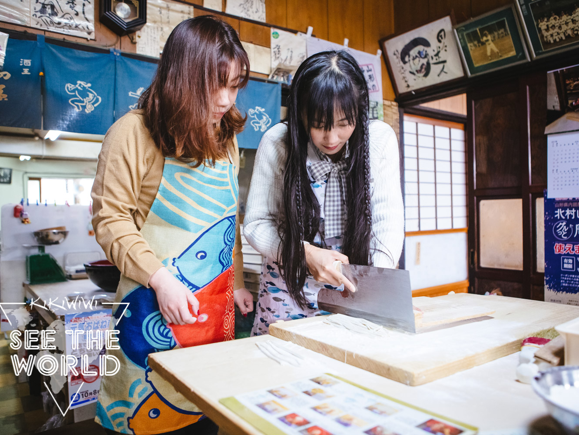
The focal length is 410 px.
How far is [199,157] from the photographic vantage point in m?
1.28

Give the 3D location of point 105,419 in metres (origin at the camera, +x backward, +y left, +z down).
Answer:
(-1.24, 0.54, 0.59)

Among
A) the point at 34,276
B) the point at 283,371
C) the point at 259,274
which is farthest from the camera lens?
the point at 34,276

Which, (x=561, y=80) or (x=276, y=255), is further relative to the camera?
(x=561, y=80)

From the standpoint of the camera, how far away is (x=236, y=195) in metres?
1.43

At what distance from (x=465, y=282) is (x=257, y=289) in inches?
176

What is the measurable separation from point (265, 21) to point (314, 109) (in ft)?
10.1

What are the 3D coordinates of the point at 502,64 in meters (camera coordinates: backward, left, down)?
(-3.62, -1.90, -1.36)

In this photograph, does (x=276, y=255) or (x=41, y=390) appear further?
(x=41, y=390)

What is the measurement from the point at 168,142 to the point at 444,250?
18.3 feet

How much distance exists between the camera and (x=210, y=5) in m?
3.70

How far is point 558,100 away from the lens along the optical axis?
3.29 m

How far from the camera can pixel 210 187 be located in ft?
4.31

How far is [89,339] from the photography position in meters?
2.44

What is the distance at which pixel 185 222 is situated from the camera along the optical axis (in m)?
1.25

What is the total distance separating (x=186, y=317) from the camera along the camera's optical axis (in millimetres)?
1169

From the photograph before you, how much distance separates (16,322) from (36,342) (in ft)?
2.00

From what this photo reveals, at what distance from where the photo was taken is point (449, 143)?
630 centimetres

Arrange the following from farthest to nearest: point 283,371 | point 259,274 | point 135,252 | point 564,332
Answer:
point 259,274 > point 135,252 > point 283,371 > point 564,332

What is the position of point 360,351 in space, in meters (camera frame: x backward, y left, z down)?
(-0.97, -0.17, 0.32)

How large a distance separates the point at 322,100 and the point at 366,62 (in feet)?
11.6

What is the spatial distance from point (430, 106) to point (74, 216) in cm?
485

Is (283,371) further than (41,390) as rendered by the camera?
No
